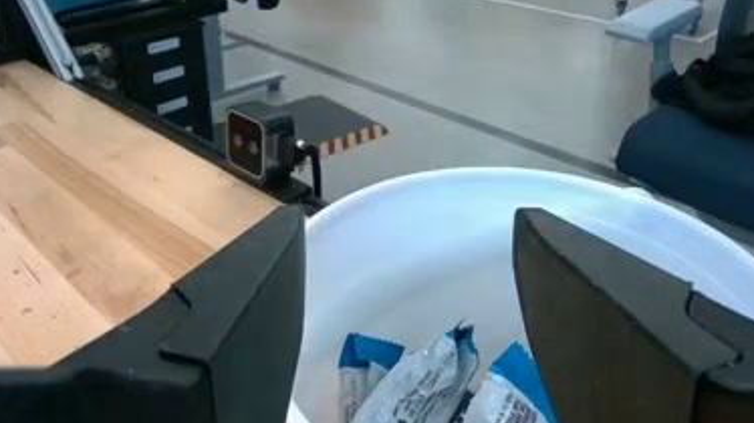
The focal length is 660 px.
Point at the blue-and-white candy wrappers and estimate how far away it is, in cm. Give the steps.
Location: (438, 407)
Edge pixels: (384, 379), (450, 418)
Size in pixels = √((450 - 384)² + (418 - 379)²) = 77 px
Actual size ≈ 2.5 cm
Distance = focal length · actual size / size in pixels = 660 · 2.5 / 77 = 21.4 cm
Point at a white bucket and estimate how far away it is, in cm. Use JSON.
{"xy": [406, 246], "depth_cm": 24.2}
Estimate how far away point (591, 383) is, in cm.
8.0
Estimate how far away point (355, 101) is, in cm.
293.5
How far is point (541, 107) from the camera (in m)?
2.850
